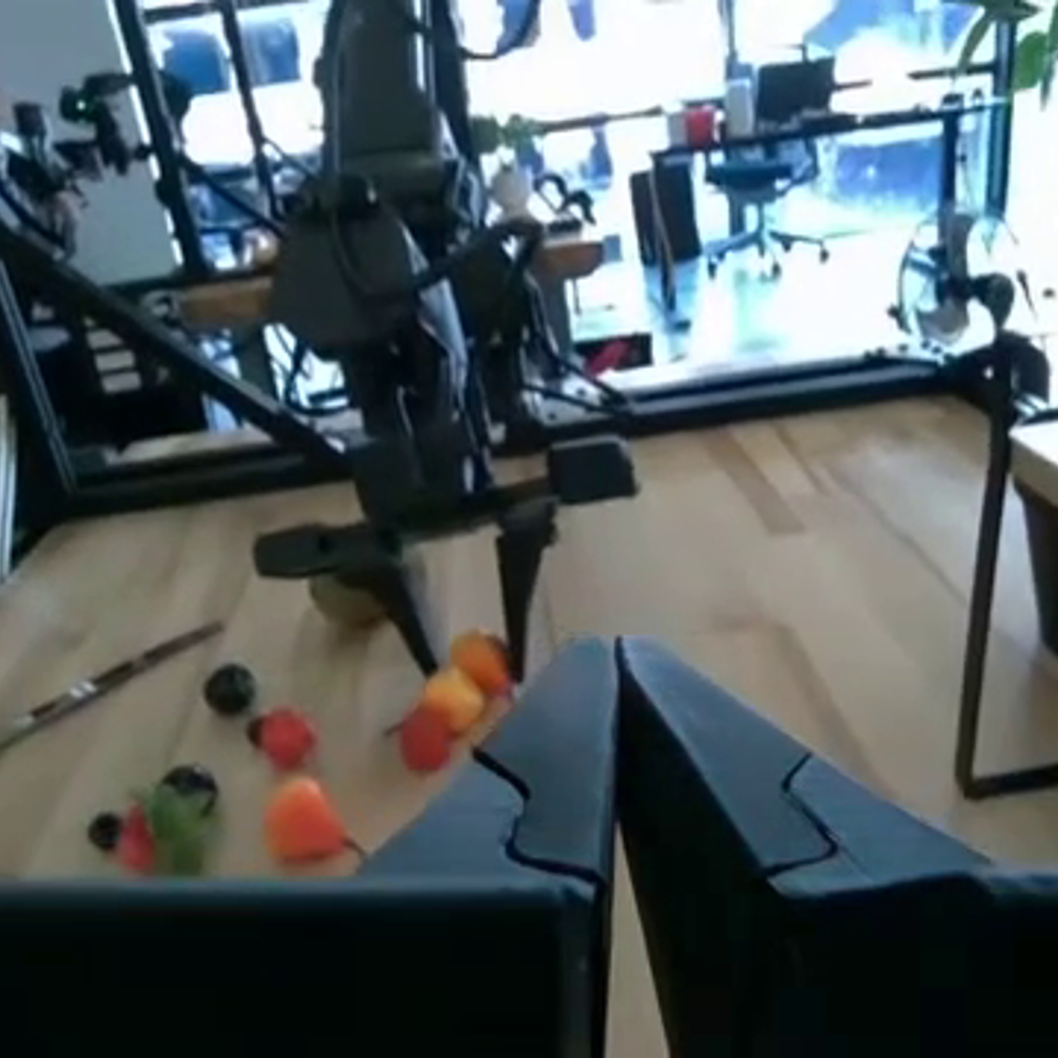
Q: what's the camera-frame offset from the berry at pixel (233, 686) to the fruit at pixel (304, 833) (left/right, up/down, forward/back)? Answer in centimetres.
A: 6.1 to the right, 3.9 down, 10.5 back
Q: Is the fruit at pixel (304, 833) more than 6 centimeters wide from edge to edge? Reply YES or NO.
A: NO
